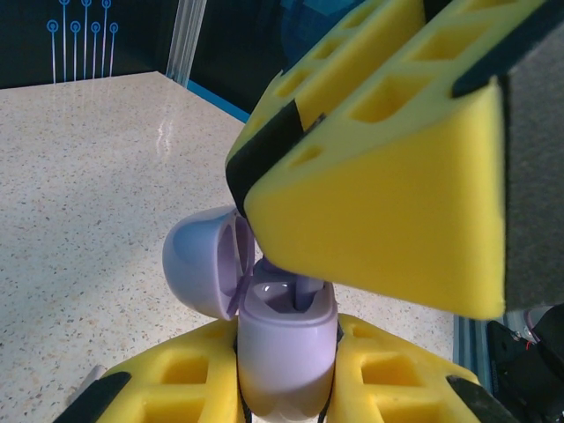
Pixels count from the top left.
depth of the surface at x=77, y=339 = 272mm
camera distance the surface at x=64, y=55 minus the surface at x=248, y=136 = 468mm
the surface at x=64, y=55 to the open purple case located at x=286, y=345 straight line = 655mm
